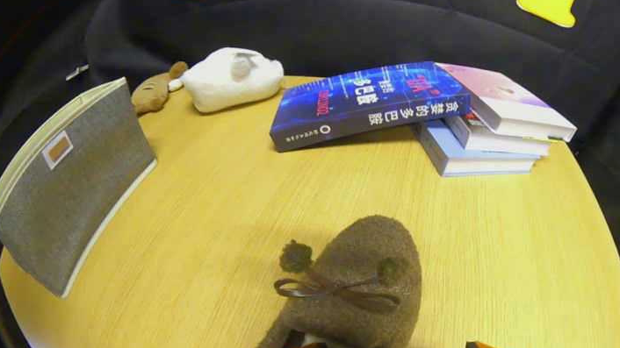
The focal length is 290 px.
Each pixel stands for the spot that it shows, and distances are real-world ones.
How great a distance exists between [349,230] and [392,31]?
0.59 m

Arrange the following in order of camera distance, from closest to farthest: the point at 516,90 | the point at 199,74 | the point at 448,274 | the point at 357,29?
the point at 448,274 → the point at 516,90 → the point at 199,74 → the point at 357,29

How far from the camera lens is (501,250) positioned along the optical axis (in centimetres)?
23.6

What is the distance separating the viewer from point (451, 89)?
33.8cm

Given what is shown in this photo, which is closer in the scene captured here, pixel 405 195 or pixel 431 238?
pixel 431 238

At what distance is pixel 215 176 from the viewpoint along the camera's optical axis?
0.38m

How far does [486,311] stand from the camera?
0.18 meters

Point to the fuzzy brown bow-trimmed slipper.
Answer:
[349,294]

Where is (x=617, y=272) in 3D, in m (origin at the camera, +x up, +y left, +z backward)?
(-0.113, -0.356, -0.172)

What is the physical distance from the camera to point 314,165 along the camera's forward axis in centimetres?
37.0

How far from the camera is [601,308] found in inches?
5.72

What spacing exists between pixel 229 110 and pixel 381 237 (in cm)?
43.9

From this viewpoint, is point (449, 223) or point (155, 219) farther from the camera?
point (155, 219)

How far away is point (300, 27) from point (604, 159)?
3.025 feet

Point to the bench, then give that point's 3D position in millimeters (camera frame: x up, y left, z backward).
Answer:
(520,259), at (-94, -210, -222)

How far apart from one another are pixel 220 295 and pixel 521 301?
0.28 meters

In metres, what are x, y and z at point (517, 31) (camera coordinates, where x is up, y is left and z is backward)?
(0.432, -0.421, -0.472)

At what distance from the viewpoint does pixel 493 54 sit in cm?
53.8

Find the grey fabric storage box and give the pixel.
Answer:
(68, 179)

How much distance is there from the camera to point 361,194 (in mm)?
321
